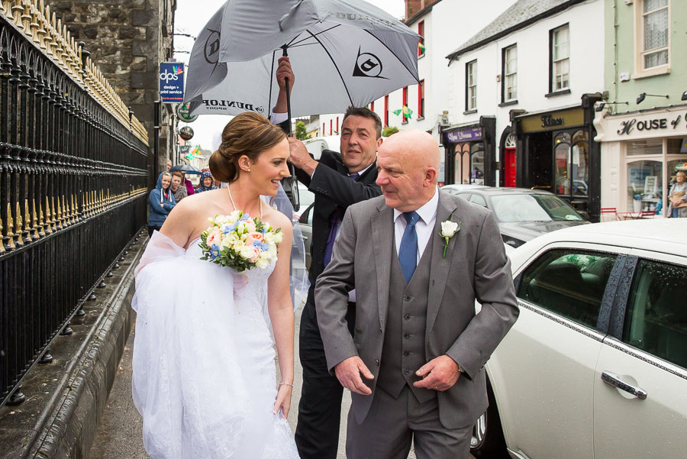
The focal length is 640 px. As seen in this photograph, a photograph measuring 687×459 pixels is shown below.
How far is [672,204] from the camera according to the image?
15576 mm

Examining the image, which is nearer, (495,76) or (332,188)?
(332,188)

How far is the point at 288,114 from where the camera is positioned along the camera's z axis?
4.06 m

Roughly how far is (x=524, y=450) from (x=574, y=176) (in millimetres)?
18614

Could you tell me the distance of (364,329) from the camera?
2.70 meters

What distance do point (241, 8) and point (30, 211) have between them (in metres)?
1.69

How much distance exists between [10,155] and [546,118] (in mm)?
20677

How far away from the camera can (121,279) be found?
7.23 metres

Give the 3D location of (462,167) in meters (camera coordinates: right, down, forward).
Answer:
(5.31, -2.76, 28.46)

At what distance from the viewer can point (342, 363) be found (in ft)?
8.58

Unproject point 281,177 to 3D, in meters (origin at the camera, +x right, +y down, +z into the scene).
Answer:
(-0.28, -0.23, 2.84)

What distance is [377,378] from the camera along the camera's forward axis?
272 cm

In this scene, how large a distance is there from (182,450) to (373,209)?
1280 mm

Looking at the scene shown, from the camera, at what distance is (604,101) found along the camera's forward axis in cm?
1886

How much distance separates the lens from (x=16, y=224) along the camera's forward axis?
3259 mm

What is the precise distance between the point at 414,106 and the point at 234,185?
31326mm

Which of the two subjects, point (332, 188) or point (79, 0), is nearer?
point (332, 188)

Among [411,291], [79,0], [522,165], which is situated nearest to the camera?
[411,291]

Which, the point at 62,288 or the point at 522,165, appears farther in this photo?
the point at 522,165

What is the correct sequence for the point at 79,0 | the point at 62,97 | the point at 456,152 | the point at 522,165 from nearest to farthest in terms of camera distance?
the point at 62,97, the point at 79,0, the point at 522,165, the point at 456,152

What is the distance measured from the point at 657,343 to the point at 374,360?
4.18ft

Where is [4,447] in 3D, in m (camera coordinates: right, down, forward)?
(-1.45, 0.93, 2.71)

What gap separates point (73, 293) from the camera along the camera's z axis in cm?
490
